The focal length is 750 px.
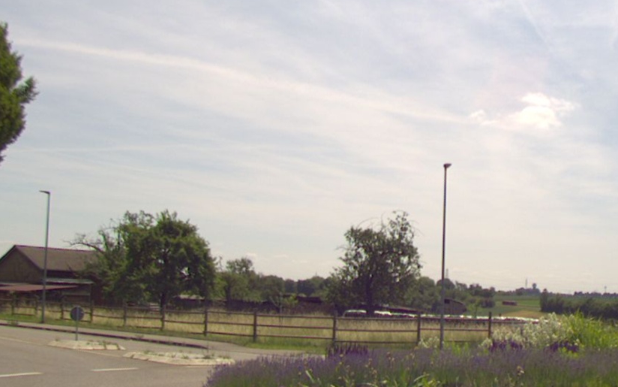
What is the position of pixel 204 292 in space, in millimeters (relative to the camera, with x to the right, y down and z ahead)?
(-7767, 7319, 56983)

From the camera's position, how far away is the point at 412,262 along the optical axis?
50.3 metres

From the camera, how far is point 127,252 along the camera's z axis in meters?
66.6

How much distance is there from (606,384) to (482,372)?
1.20 metres

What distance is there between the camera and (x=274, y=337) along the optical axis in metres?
34.7

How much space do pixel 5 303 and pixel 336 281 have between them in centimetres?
2399

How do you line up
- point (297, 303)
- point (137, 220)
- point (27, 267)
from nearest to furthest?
1. point (297, 303)
2. point (137, 220)
3. point (27, 267)

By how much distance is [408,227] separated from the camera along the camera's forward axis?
51.9 metres

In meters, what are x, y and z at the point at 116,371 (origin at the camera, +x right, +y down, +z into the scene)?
(-5.07, 4.62, 20.14)

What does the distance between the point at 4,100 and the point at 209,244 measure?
4005cm

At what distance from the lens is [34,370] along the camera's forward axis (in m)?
19.7

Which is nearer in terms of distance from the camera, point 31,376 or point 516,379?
point 516,379

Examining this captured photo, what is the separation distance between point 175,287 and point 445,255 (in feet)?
95.0

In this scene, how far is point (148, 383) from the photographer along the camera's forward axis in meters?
17.0

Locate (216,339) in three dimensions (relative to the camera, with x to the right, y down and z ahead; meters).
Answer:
(-4.43, 6.85, 36.23)

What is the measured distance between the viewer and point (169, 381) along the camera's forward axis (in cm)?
1789

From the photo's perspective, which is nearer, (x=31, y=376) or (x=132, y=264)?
(x=31, y=376)

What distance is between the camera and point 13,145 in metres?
20.2

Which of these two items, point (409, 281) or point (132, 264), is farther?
point (132, 264)

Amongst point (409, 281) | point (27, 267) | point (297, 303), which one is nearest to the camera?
point (409, 281)

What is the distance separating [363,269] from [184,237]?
14.9m

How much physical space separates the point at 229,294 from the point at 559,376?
6238cm

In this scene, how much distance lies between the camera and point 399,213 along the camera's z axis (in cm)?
5186
